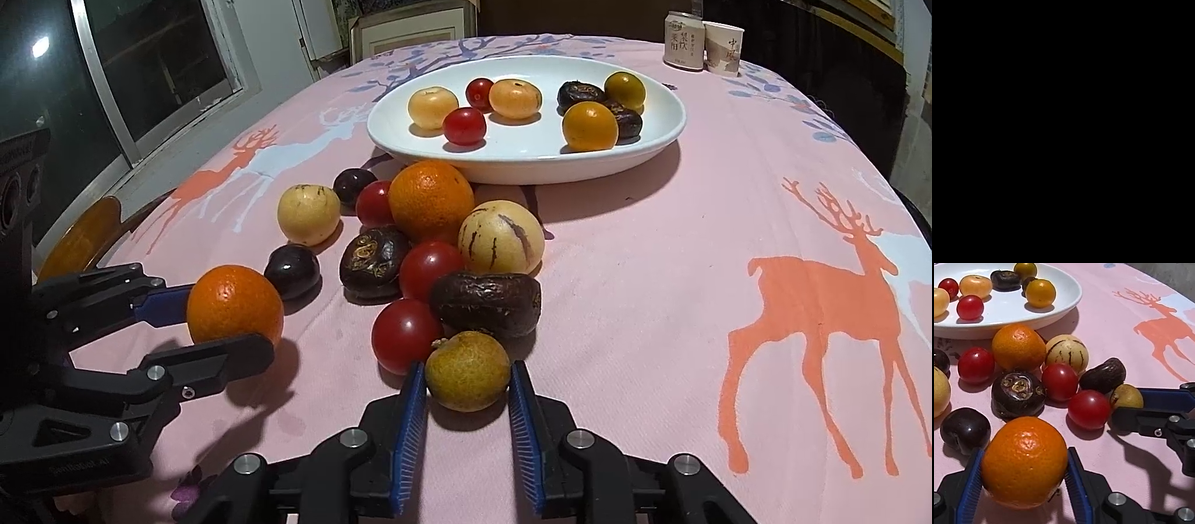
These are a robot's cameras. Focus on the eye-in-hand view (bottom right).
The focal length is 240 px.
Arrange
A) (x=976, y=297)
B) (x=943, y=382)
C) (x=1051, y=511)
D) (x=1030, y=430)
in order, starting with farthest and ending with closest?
(x=976, y=297)
(x=943, y=382)
(x=1051, y=511)
(x=1030, y=430)

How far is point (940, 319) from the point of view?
24.0cm

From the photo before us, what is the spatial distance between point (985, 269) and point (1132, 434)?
35.4cm

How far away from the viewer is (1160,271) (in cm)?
147.5

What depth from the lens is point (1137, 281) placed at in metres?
0.463

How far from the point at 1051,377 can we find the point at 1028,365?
22 millimetres

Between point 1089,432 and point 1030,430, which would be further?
point 1089,432

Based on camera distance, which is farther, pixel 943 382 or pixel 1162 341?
pixel 1162 341

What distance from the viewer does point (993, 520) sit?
0.392ft

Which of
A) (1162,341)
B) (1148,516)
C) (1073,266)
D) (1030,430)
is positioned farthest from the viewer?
(1073,266)

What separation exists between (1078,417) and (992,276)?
10.42 inches

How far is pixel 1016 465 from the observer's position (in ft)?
0.302

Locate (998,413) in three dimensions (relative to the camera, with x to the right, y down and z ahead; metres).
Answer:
(-0.049, 0.015, 0.173)

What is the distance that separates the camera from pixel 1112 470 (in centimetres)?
15.8

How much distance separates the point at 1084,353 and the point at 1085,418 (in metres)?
0.067

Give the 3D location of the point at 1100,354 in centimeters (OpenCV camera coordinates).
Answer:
(3.9, -4.1, 25.3)

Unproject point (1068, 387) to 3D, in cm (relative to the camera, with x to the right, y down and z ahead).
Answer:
(0.3, -0.4, 18.4)

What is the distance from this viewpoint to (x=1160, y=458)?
0.170 m

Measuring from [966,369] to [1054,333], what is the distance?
4.88 inches

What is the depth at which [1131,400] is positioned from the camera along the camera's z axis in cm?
17.8

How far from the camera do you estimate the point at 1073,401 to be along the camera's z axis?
17.0cm

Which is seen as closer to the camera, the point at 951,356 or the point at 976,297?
the point at 951,356
